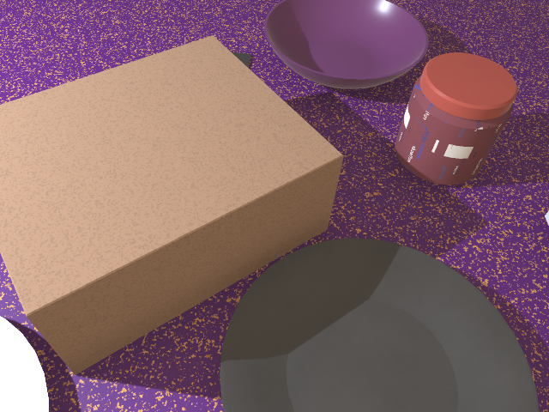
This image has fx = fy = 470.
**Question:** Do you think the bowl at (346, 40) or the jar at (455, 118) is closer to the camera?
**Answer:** Between the jar at (455, 118) and the bowl at (346, 40), the nearer to the camera turns out to be the jar.

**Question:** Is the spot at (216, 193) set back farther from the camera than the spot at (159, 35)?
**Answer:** no

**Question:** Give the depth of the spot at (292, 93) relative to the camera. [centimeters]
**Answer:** From where the picture was taken, the spot at (292, 93) is about 52.8 centimetres away.

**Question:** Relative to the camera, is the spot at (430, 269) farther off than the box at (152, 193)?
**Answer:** yes

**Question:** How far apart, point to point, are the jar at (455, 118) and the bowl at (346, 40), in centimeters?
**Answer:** distance from the jar at (455, 118) to the bowl at (346, 40) is roughly 25.2 centimetres

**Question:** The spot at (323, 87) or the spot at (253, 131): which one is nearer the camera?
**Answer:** Looking at the spot at (323, 87) and the spot at (253, 131), what sits nearer the lens is the spot at (253, 131).

